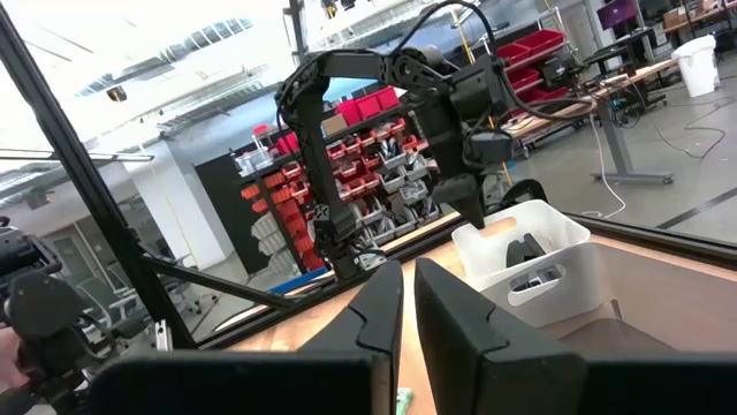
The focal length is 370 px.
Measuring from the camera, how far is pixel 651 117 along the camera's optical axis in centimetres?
402.8

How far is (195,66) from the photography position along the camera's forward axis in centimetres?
417.6

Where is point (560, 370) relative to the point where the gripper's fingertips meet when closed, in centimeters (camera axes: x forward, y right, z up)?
(-7.2, 0.9, 0.2)

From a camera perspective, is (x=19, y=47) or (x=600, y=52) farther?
(x=600, y=52)

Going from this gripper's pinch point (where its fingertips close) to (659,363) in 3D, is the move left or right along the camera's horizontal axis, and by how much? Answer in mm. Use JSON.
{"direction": "right", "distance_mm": 16}

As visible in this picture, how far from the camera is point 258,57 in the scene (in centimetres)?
444.4

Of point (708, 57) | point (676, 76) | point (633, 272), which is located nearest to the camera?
point (633, 272)

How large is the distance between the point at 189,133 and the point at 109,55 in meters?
1.26

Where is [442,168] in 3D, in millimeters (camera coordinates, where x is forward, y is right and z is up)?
(549, 108, 61)

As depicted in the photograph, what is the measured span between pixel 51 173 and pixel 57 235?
0.71 metres

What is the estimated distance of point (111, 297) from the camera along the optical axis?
3.54m

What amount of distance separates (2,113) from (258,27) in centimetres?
246.3

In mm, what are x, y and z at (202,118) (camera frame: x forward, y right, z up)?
(4730, -2137, 1175)

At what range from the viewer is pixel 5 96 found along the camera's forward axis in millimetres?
3201

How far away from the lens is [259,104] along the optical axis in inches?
189.37

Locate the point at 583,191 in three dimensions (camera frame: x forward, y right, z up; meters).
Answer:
(2.986, 1.725, 0.148)

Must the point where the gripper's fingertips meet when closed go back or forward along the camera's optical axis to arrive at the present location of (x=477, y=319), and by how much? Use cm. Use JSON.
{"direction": "back", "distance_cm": 4.1}

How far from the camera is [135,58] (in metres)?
3.79

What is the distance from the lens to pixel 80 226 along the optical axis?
4.24m

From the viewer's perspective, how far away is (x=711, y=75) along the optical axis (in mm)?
3655

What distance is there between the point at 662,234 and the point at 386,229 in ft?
6.74

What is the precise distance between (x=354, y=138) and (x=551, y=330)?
7.288 feet

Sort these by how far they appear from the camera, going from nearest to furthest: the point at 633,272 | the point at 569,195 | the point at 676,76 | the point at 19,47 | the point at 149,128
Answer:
the point at 633,272 < the point at 19,47 < the point at 569,195 < the point at 676,76 < the point at 149,128

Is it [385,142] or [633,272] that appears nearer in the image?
[633,272]

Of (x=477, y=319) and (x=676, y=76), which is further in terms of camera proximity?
(x=676, y=76)

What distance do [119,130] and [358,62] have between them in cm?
505.9

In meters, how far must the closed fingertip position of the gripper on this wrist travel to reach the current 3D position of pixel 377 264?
0.67
